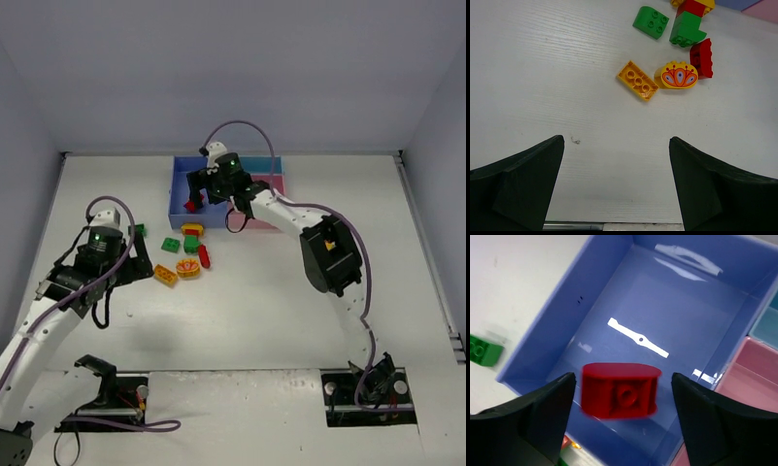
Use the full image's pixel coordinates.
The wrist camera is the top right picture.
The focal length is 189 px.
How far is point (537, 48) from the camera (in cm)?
27.6
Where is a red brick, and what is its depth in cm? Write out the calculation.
Position in the image: (702, 59)
Edges: (700, 42), (701, 78)
Apparent size = sqrt((701 - 700)^2 + (78 - 42)^2) = 36 px
Real size ≈ 5.7 cm
Depth = focal length * real size / apparent size = 189 * 5.7 / 36 = 29.9 cm
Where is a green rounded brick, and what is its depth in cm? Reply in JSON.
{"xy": [650, 22], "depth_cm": 28.5}
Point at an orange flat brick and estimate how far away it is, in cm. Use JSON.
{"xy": [637, 85], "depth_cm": 28.8}
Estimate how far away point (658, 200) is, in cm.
33.9
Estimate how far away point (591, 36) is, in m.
0.289
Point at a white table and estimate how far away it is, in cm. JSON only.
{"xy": [537, 67], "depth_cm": 27.9}
